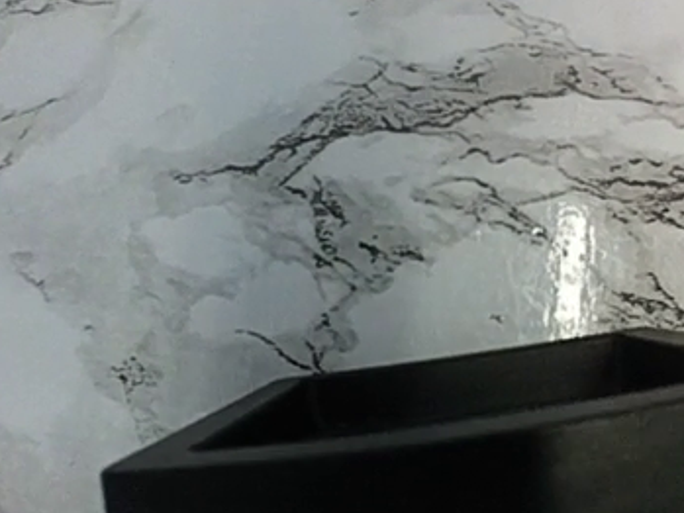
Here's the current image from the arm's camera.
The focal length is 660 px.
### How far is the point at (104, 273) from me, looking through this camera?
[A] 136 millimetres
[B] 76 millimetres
A

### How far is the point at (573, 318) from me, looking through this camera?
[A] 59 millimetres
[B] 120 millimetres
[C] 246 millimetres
B

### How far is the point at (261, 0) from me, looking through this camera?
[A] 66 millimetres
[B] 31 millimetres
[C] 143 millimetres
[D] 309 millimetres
C

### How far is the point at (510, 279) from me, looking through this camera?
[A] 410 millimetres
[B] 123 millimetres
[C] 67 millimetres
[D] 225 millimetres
B

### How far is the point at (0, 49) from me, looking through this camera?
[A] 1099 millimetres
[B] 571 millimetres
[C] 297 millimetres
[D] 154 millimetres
D

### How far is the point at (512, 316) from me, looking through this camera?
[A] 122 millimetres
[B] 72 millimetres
A

